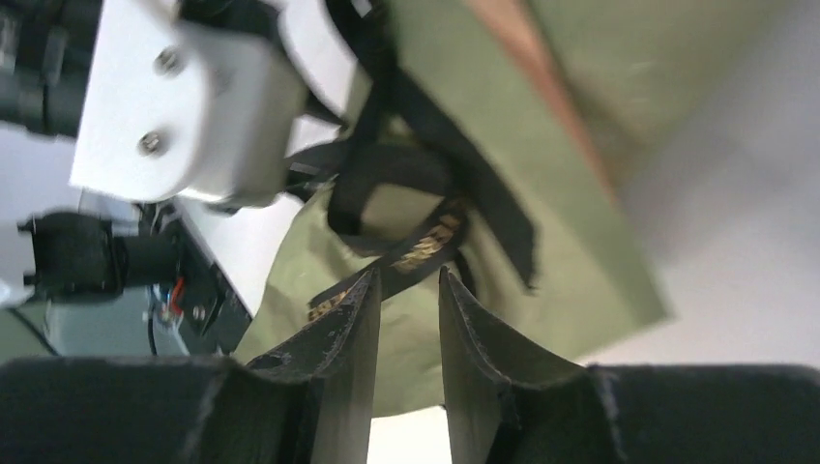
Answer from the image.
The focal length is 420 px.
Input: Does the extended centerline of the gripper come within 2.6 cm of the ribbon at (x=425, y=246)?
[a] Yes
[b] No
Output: [b] No
